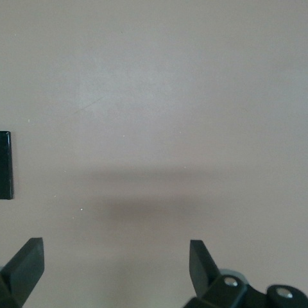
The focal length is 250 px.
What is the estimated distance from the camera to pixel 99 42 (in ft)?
1.731

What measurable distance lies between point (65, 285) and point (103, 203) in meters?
0.232

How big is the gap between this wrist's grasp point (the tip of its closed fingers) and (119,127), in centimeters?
41.1

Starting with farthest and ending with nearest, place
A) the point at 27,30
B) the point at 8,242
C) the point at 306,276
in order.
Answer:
1. the point at 306,276
2. the point at 8,242
3. the point at 27,30

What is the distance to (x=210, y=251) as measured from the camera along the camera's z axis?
0.601 m

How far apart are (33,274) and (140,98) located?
45.9 cm

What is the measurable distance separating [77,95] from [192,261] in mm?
476

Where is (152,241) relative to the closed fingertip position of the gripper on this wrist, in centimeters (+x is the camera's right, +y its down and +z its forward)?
(2.0, 14.7, 42.6)

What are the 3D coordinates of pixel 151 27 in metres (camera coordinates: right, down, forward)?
(-0.007, -0.270, 0.532)

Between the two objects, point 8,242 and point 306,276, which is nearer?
point 8,242

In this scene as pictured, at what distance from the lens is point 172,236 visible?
1.936 feet

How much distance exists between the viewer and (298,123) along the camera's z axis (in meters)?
0.578

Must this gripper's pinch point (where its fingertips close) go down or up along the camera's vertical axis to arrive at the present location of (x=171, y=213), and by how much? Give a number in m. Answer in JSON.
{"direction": "down", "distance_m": 0.080}

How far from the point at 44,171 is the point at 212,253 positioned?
0.440 metres

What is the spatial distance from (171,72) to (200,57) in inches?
2.79

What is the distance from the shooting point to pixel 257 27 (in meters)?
0.547

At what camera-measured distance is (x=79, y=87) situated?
1.757 feet

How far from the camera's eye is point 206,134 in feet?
1.861

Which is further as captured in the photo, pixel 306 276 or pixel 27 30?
pixel 306 276

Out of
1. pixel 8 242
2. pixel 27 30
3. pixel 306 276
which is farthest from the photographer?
pixel 306 276

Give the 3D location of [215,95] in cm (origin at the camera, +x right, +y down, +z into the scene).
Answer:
(13.4, -12.8, 55.8)

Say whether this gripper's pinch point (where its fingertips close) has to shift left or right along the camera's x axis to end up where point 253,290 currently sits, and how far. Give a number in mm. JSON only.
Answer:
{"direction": "right", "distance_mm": 66}

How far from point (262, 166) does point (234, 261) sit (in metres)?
0.238

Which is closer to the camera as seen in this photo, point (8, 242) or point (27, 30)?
point (27, 30)

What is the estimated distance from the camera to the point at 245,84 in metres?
0.560

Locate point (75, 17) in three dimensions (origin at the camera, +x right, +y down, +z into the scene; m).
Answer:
(-0.168, -0.292, 0.518)

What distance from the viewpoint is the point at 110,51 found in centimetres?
53.1
